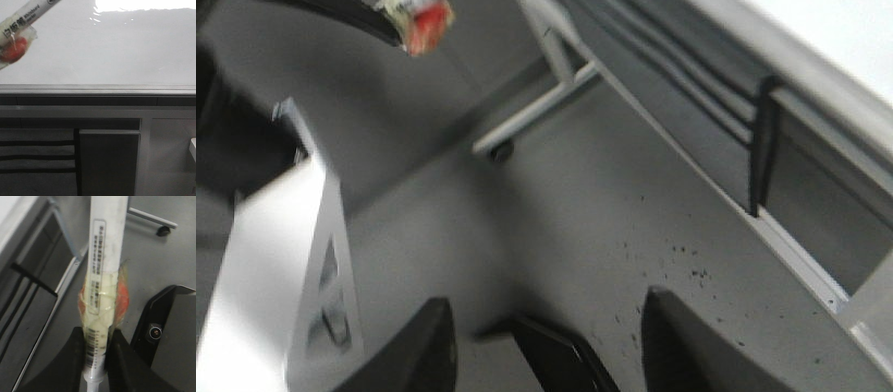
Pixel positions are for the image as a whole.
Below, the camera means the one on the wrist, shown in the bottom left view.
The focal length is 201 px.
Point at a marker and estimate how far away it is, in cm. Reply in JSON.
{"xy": [107, 245], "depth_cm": 8.3}
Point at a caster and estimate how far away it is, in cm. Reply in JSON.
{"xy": [163, 231], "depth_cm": 108.1}
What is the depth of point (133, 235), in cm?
112.8
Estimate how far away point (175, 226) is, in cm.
103.8
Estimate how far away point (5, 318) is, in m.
0.388
